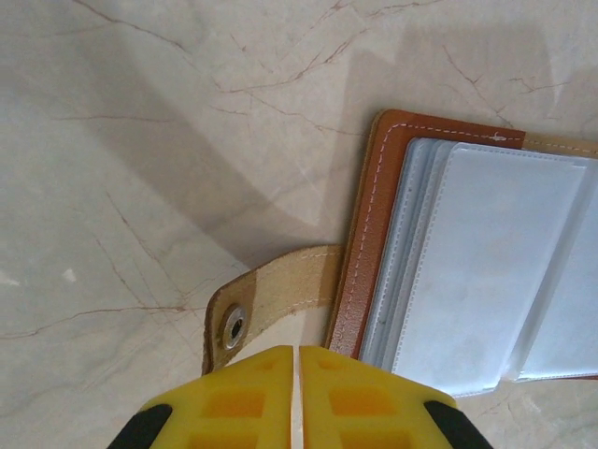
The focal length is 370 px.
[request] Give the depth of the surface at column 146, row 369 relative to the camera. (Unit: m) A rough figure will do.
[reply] 0.11m.
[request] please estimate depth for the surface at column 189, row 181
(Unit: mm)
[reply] 92mm.
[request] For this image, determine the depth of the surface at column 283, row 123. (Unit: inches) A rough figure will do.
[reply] 4in from the camera.
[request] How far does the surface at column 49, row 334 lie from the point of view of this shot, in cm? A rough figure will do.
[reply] I'd estimate 9cm.
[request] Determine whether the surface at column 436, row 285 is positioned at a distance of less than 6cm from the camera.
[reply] no
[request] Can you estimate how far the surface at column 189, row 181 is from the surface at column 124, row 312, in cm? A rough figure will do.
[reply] Approximately 4cm.
